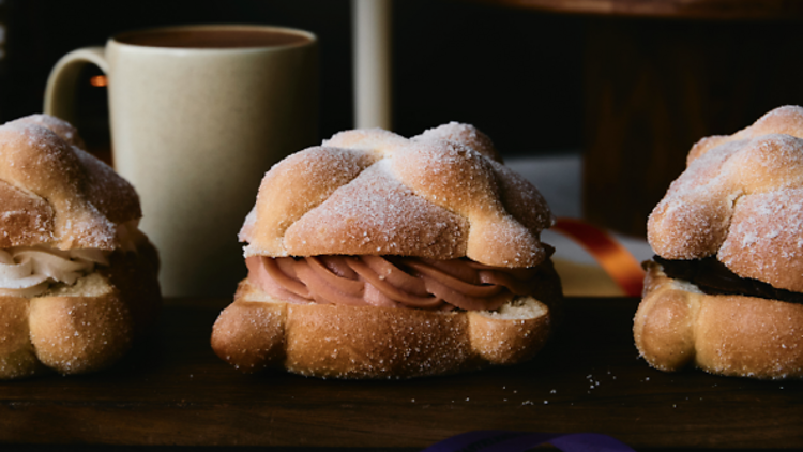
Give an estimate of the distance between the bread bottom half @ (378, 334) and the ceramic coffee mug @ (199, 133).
12.5 cm.
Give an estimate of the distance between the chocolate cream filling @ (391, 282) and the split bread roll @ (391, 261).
0.7 cm.
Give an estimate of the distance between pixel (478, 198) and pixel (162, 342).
12.5 cm.
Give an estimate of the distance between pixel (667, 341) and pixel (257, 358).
13.3 cm.
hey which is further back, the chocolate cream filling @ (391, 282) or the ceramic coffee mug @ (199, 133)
The ceramic coffee mug.
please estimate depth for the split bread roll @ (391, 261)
41.6 cm.
